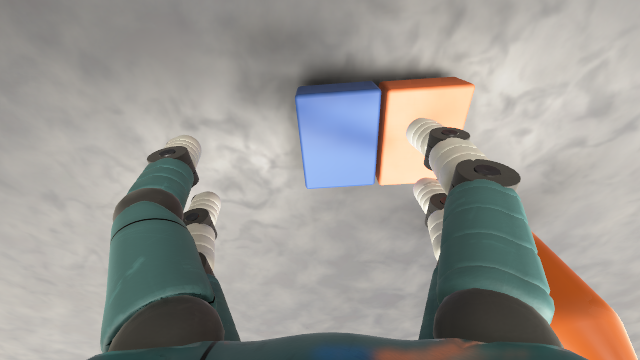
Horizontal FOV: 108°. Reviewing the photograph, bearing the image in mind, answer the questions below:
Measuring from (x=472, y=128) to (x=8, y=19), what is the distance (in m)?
0.35

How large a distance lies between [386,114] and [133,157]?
0.743ft

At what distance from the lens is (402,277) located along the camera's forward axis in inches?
12.81

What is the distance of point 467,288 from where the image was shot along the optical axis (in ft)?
0.15

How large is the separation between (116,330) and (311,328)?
424mm

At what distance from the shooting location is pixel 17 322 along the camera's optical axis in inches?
14.81

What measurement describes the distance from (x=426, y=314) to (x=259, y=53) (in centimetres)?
18.4

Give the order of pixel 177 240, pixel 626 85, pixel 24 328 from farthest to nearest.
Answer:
pixel 24 328 → pixel 626 85 → pixel 177 240

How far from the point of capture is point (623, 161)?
228 mm

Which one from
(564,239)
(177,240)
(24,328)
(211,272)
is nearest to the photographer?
(177,240)

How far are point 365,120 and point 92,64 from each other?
8.10 inches

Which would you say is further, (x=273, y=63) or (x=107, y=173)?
(x=107, y=173)

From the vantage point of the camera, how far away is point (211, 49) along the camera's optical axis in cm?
17.0

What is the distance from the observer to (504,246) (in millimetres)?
49

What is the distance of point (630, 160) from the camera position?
227mm

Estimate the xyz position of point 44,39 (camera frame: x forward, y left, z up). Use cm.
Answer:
(16.6, 19.3, 9.9)

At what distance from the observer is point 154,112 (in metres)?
0.20

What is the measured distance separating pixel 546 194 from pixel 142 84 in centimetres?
39.2

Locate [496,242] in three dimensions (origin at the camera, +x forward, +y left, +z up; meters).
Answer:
(0.050, -0.037, -0.013)

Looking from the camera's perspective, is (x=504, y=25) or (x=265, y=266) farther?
(x=265, y=266)

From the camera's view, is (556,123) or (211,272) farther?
(556,123)

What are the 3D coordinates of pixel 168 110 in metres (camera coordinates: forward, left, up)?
(0.194, 0.125, 0.057)

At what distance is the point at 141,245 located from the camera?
5.5 cm
